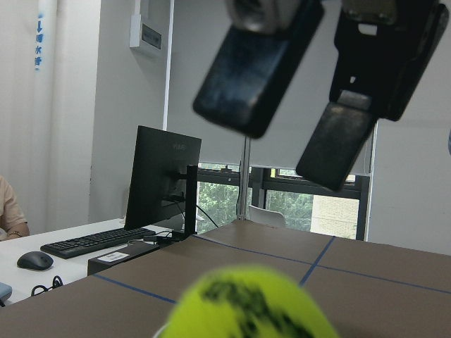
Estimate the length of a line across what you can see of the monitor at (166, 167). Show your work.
Actual size ≈ 30.8 cm
Edge pixels: (160, 220), (170, 133)
Size in pixels = √((170 − 160)² + (220 − 133)²) = 88 px
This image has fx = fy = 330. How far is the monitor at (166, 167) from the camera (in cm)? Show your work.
Depth = focal length × actual size / size in pixels = 330 × 30.8 / 88 = 115.5 cm
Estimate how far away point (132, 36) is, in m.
2.491
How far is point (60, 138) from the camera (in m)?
2.344
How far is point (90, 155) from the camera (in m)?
2.230
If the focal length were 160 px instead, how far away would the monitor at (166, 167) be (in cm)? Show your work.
Depth = focal length × actual size / size in pixels = 160 × 30.8 / 88 = 56.0 cm
